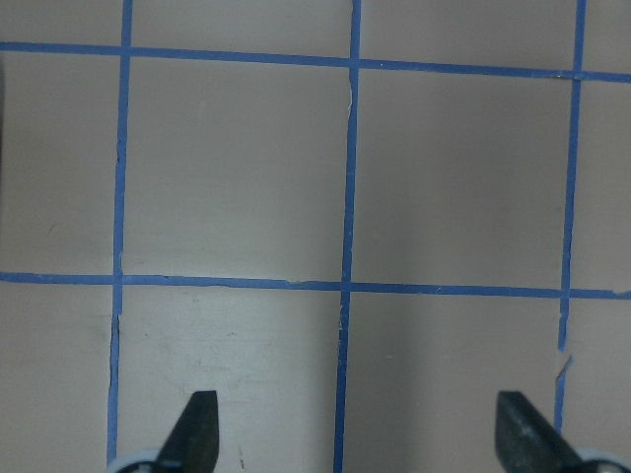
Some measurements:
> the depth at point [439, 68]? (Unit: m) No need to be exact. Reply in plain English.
The z-distance from the camera to point [439, 68] is 0.49 meters.
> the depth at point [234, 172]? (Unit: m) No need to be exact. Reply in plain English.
The z-distance from the camera to point [234, 172] is 0.48 meters.
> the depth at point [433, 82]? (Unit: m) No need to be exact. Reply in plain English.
The z-distance from the camera to point [433, 82] is 0.49 meters.
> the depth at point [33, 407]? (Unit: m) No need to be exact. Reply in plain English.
The z-distance from the camera to point [33, 407] is 0.48 meters.
